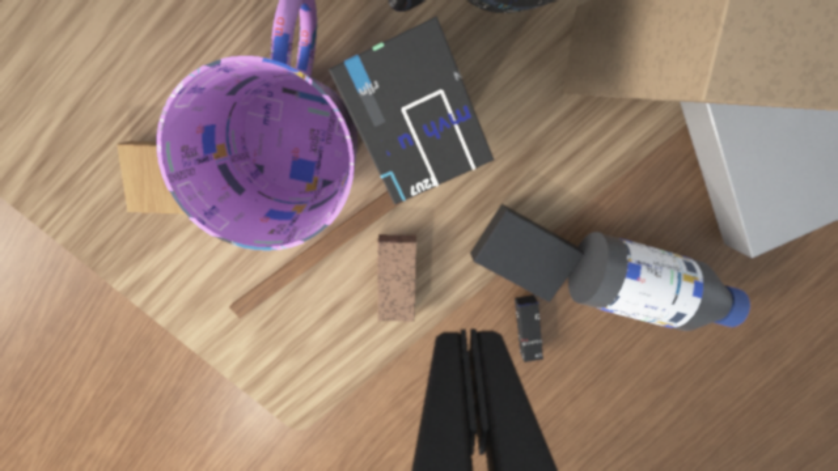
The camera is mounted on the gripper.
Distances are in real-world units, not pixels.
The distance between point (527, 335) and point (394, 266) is 0.122 meters.
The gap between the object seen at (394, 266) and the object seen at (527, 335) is 0.081 meters.
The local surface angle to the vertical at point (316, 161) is 90°.
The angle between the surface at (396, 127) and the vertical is 90°.
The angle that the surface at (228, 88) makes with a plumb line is 4°.
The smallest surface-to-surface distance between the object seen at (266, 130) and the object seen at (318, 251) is 0.026 meters.
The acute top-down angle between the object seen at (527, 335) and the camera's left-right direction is 81°.
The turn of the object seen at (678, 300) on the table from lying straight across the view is 16°.
